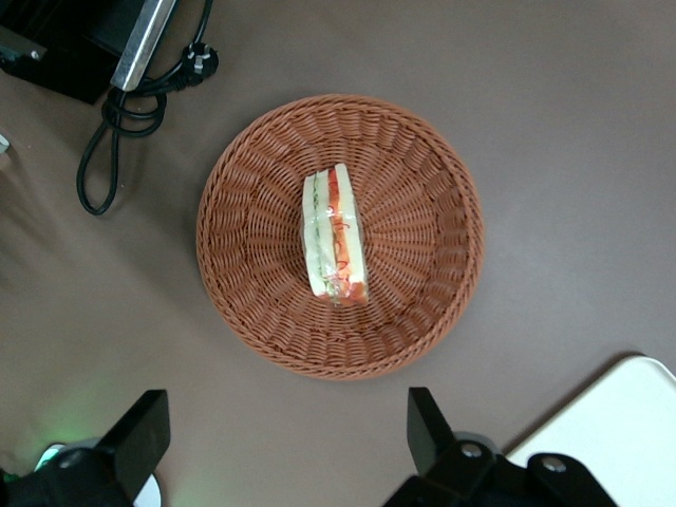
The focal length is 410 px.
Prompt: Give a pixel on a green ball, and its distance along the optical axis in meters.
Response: Not visible

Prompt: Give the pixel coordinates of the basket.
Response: <423, 180>

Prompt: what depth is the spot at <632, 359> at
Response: ~0.469 m

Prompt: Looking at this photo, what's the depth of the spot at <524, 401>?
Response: ~0.488 m

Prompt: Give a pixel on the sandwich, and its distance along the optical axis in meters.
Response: <335, 233>, 0.374 m

